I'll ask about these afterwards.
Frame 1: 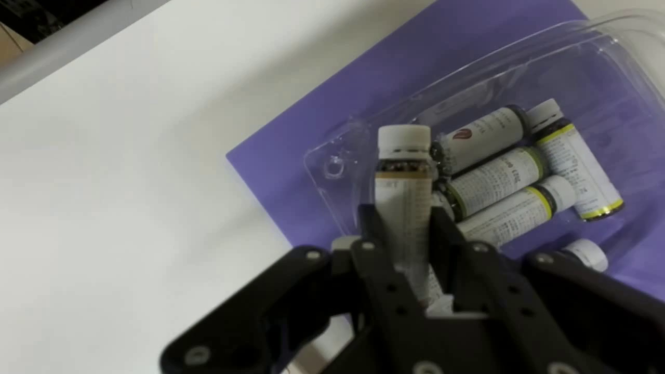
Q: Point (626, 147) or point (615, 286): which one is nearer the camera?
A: Point (615, 286)
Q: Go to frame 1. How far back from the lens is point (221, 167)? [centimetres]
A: 25.5 centimeters
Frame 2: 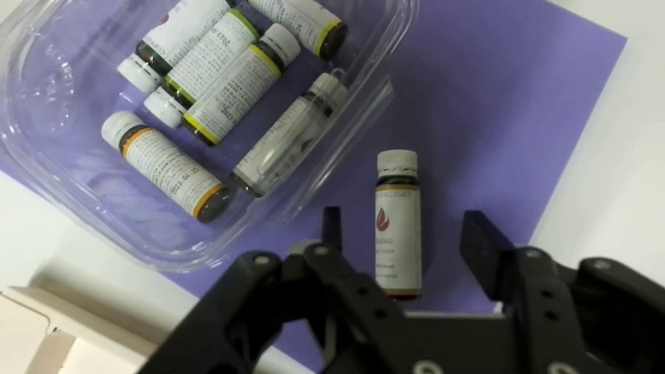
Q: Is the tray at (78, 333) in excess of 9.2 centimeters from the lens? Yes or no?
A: Yes
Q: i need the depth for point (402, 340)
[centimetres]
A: 7.7 centimeters
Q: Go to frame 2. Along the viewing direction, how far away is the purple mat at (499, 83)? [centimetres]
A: 23.0 centimeters
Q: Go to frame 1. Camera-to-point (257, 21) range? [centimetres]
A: 27.1 centimeters
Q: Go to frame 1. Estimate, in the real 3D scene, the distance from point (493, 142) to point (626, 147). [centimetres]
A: 8.9 centimeters
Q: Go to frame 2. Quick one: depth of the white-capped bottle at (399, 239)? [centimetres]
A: 19.7 centimeters
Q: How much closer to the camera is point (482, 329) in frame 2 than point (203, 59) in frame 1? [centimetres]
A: 17.4 centimeters
